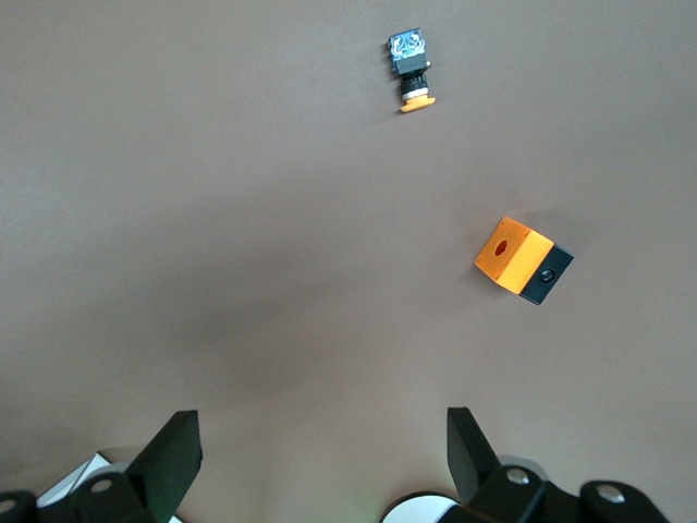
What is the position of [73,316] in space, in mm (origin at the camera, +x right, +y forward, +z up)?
(-353, 531, -68)

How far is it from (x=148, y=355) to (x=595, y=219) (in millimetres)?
611

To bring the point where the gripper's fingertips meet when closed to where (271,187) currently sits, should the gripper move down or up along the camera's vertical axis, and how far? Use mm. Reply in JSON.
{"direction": "up", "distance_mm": 149}

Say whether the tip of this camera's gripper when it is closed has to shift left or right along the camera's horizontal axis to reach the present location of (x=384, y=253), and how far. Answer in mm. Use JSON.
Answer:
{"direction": "right", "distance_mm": 54}

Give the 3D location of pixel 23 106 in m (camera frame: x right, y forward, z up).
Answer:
(-0.354, 0.452, 0.170)

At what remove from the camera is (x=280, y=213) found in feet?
1.67

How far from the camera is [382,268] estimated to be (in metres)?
0.54

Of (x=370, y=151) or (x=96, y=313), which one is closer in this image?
(x=370, y=151)

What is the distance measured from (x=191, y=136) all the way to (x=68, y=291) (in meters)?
0.25

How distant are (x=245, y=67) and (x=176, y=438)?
424mm

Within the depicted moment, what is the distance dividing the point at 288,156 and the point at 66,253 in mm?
293

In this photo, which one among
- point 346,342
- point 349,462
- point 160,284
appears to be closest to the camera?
point 160,284

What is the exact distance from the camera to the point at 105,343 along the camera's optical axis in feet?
1.79

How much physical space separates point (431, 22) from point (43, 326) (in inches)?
23.42

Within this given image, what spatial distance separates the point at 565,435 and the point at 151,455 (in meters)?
0.69

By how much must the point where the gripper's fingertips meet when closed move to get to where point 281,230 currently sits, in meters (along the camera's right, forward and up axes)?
(-0.074, 0.352, 0.100)

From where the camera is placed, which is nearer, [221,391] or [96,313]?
[96,313]

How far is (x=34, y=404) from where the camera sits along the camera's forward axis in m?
0.57

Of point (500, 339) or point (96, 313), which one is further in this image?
point (500, 339)

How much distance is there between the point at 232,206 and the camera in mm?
502

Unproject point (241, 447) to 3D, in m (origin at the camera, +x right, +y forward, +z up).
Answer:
(-0.160, 0.613, -0.269)

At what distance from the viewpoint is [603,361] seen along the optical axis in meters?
0.61

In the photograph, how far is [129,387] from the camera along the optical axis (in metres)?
0.57

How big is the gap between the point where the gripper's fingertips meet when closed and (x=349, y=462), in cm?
53.1

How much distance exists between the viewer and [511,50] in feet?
1.54

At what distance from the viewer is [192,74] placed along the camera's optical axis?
454 mm

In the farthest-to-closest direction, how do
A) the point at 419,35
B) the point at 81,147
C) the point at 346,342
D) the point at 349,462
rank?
the point at 349,462 > the point at 346,342 > the point at 81,147 > the point at 419,35
